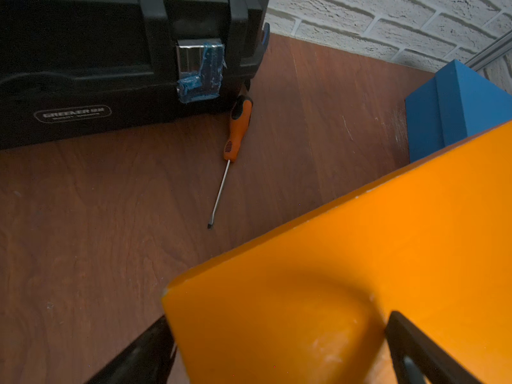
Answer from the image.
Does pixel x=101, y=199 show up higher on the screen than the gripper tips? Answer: Yes
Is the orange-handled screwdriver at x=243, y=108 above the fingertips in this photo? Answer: Yes
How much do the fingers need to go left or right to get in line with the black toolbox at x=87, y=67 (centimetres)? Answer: 16.0 centimetres to the left
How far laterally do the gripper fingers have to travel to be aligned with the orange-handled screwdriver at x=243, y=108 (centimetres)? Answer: 5.9 centimetres to the left
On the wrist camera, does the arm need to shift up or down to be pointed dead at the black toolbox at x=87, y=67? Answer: Up
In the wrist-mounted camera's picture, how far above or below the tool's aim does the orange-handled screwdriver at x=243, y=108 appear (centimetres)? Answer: 5.1 centimetres up
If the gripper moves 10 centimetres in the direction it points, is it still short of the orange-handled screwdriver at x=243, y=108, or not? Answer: Yes
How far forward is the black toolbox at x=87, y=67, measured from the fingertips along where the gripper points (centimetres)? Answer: 14.0 centimetres
